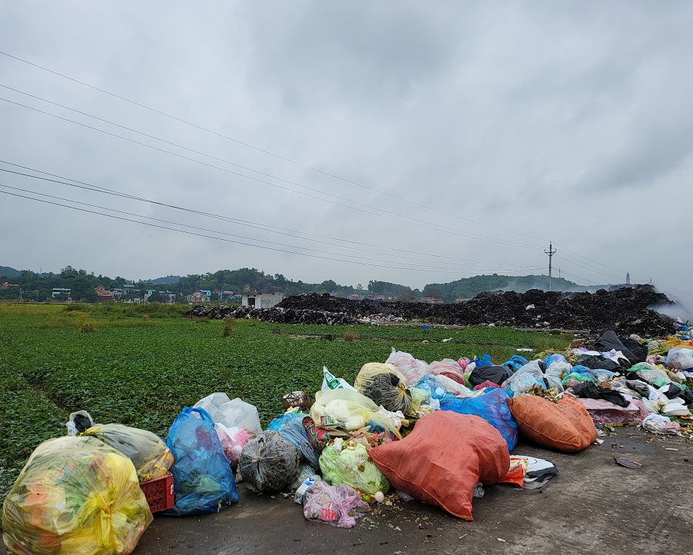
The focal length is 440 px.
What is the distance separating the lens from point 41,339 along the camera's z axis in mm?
16642

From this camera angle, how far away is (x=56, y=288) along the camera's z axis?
237 feet

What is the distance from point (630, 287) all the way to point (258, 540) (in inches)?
1351

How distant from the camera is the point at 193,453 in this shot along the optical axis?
3.47 m

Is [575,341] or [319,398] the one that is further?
[575,341]

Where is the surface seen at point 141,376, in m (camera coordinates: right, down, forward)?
(-4.21, 2.05, 9.14)

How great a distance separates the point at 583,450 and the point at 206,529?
4079mm

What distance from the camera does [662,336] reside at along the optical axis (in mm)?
18840

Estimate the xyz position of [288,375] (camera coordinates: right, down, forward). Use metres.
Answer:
(-1.20, 2.05, 9.18)

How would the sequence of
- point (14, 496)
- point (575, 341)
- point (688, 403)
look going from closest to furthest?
1. point (14, 496)
2. point (688, 403)
3. point (575, 341)

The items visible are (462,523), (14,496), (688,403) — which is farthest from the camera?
(688,403)

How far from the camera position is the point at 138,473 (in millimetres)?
3152

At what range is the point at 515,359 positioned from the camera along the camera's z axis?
839 centimetres

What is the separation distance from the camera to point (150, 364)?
10.5m

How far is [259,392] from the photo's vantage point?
7.75 meters

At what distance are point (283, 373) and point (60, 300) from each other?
71.0m

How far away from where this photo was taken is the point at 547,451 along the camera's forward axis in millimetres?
4912

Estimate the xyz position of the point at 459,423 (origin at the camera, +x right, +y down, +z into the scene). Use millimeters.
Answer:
(1004, 1303, 3897)

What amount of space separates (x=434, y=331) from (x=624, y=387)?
699 inches

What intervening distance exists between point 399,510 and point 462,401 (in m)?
2.23

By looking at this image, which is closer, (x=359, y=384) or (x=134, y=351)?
(x=359, y=384)

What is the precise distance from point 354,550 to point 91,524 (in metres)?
1.63

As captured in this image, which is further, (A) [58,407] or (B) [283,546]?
(A) [58,407]
